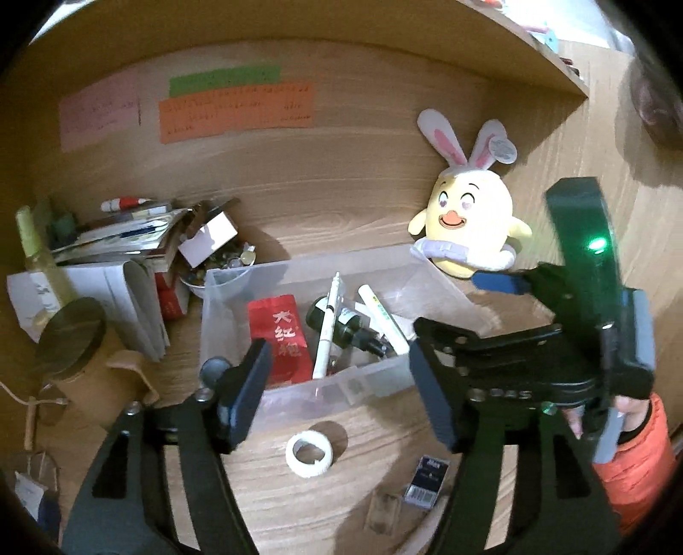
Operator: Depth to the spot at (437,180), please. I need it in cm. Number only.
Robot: 39.8
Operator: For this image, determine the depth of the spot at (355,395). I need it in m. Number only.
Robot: 0.207
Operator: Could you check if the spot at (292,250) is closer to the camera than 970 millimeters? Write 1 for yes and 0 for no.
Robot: 1
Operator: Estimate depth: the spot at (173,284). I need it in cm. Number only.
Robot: 27.3
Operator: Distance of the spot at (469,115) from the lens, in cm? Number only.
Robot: 37.0
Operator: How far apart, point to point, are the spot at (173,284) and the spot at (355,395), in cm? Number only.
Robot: 24.4
